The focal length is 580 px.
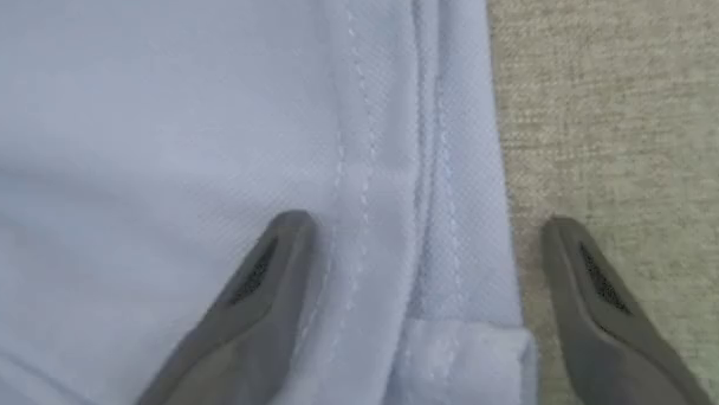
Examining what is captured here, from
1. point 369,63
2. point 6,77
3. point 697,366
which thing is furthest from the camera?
point 6,77

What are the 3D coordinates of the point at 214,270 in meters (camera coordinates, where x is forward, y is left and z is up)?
(0.115, 0.027, -0.013)

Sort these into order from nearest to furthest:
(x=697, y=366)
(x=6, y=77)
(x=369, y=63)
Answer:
(x=697, y=366) < (x=369, y=63) < (x=6, y=77)

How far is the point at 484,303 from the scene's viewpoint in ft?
0.317

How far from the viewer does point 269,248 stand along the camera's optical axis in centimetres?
9.9

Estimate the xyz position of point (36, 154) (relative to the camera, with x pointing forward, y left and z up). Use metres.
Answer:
(0.127, 0.067, 0.010)

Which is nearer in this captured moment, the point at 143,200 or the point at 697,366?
the point at 697,366

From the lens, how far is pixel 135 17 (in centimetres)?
12.9

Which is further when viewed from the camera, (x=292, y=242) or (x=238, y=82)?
(x=238, y=82)

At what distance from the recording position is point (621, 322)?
0.078m

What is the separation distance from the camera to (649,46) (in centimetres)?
9.6

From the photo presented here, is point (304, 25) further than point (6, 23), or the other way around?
point (6, 23)

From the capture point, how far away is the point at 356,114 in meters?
0.108

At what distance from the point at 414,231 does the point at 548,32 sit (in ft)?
0.143

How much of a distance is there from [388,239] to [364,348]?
0.73 inches

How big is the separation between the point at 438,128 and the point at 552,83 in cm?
2.2

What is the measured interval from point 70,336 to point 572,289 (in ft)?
0.315

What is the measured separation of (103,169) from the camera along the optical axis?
0.403 ft

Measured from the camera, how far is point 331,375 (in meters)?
0.100

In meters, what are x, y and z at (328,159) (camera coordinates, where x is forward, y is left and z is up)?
(0.112, 0.006, 0.008)

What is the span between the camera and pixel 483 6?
105mm

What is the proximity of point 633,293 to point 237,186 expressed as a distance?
73 millimetres

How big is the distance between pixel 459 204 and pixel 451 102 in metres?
0.019
